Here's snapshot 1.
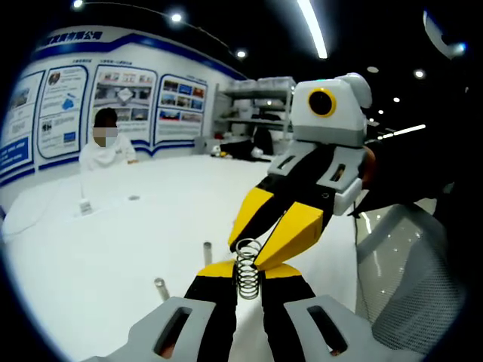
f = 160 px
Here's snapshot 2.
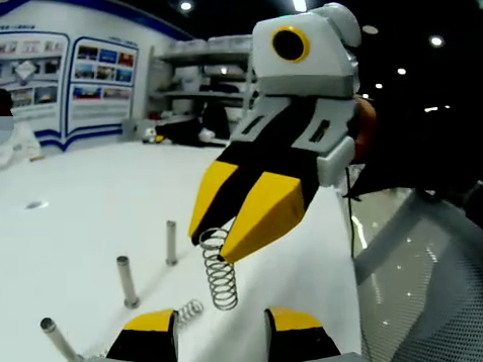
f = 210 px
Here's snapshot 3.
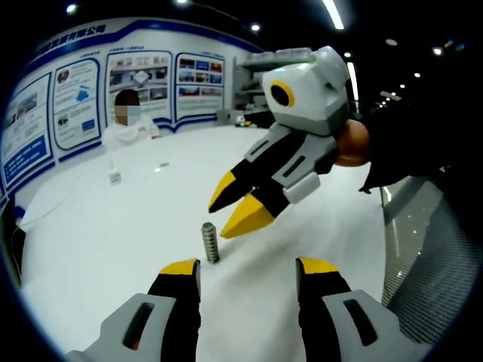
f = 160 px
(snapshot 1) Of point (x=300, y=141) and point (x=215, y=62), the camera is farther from point (x=215, y=62).
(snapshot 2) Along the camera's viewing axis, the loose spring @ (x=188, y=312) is 0.17 m out.
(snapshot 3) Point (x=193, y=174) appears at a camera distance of 0.41 m.
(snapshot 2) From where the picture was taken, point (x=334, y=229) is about 0.42 m away.
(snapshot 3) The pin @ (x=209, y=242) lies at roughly 0.17 m from the camera.
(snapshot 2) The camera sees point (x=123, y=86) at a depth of 2.20 m.
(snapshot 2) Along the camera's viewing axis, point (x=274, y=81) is 0.15 m out.
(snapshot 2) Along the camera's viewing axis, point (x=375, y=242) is 0.29 m out.
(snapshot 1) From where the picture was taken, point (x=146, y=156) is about 1.99 m away.
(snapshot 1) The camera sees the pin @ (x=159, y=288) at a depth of 0.12 m.
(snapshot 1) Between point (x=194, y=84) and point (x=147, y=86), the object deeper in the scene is point (x=194, y=84).
